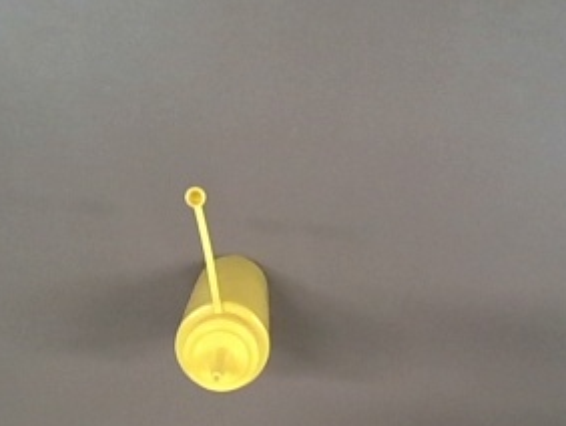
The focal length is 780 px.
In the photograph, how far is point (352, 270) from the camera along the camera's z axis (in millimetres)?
525

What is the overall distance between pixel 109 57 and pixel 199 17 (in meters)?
0.06

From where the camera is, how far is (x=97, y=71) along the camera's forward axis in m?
0.51

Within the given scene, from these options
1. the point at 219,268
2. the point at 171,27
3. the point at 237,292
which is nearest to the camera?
the point at 237,292

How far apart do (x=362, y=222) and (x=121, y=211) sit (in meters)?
0.16

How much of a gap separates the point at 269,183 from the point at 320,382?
14.3 centimetres

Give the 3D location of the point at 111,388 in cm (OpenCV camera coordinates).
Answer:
(-11.9, 12.2, 53.4)

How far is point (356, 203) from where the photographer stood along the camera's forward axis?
520 millimetres

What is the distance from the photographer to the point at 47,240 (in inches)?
20.51

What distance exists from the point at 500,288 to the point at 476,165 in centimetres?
8.6

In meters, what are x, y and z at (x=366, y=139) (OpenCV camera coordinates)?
(0.055, -0.047, 0.515)

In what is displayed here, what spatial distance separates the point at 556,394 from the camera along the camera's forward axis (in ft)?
1.76

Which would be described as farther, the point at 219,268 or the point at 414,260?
the point at 414,260

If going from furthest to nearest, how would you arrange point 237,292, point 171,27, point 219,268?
point 171,27 > point 219,268 > point 237,292

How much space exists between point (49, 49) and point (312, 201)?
0.632ft

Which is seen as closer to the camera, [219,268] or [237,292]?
[237,292]

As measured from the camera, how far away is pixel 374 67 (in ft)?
1.67

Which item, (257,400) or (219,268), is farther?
(257,400)

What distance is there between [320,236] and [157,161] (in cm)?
11.7

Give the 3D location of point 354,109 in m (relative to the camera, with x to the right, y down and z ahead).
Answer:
(0.047, -0.066, 0.513)

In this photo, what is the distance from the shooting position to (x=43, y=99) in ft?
1.67

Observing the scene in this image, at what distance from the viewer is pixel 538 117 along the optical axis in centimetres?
51.5

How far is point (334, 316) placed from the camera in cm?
52.9
